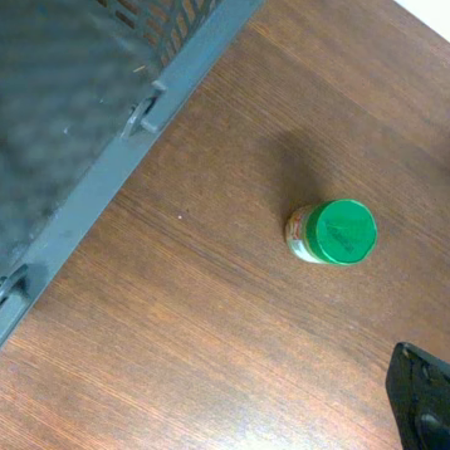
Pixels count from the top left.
Query: How wide is the jar at pixel 332,231 where the fingers would close on it?
Result: 6.0 centimeters
Query: What distance separates the jar at pixel 332,231 from the camera?
Result: 40.6 centimeters
Query: How much length does the jar at pixel 332,231 have?
Result: 9.5 centimeters
